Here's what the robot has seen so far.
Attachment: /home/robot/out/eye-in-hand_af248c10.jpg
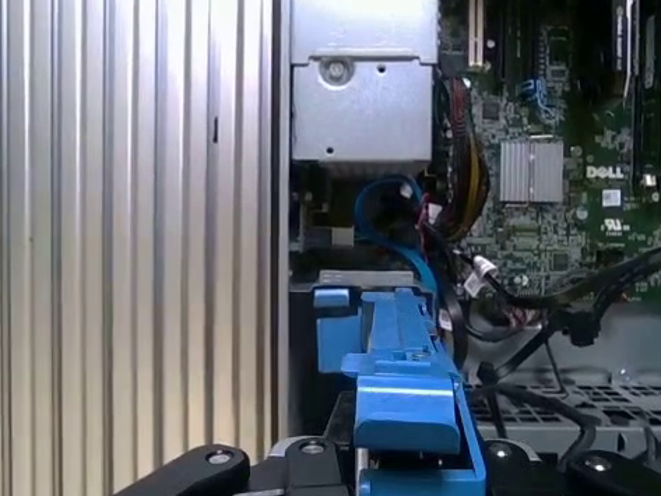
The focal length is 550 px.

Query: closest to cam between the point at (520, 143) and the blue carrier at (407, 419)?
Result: blue carrier at (407, 419)
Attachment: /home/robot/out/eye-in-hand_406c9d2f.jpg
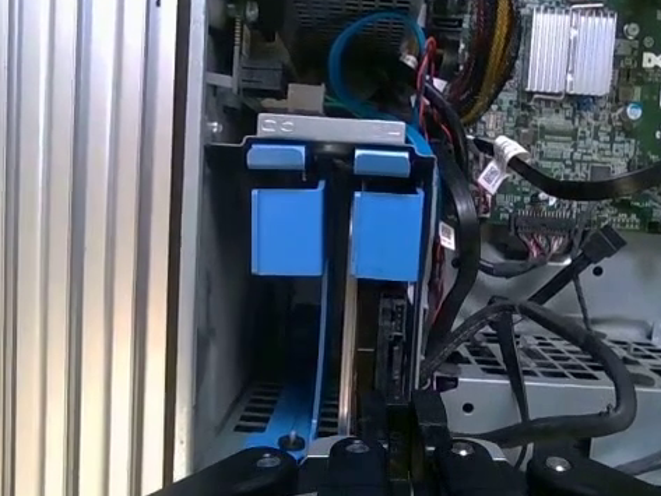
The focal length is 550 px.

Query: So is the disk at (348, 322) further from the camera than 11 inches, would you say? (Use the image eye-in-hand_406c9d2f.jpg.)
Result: no
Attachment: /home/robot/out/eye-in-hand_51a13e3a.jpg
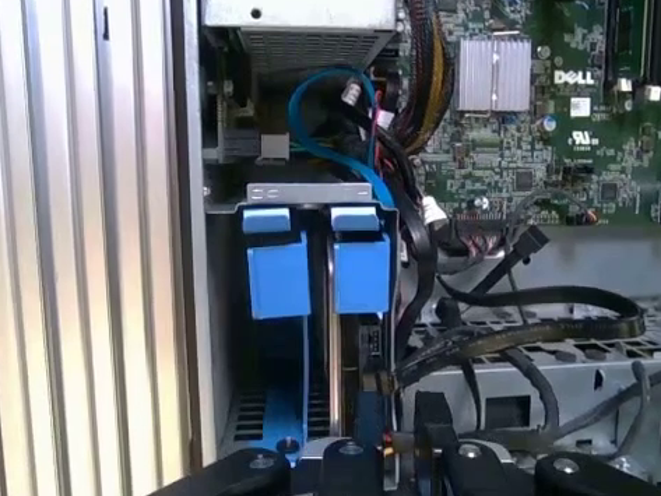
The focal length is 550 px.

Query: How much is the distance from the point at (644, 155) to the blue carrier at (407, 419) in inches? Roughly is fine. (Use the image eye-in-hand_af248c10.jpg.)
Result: 13
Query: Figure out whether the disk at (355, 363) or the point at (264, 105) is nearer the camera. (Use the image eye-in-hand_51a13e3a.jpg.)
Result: disk at (355, 363)
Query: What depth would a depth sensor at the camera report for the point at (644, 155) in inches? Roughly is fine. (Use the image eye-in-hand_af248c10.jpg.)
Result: 14
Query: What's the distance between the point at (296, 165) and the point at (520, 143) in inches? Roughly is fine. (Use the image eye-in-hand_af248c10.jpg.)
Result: 7
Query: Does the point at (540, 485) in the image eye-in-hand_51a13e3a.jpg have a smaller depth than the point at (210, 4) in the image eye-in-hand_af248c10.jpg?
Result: yes
